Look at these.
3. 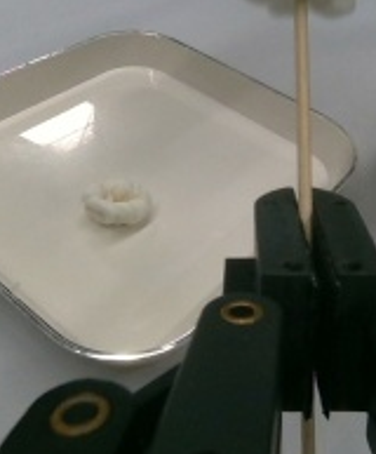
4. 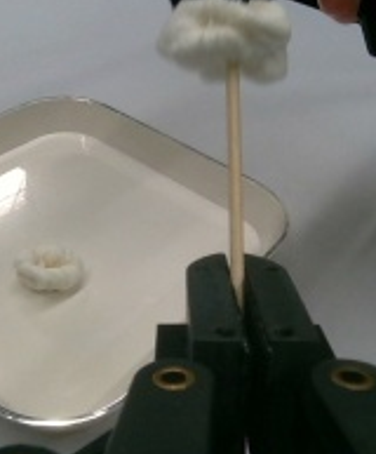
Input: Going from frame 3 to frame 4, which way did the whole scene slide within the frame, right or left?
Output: Left.
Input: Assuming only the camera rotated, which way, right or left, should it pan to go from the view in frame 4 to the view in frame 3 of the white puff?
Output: Left.
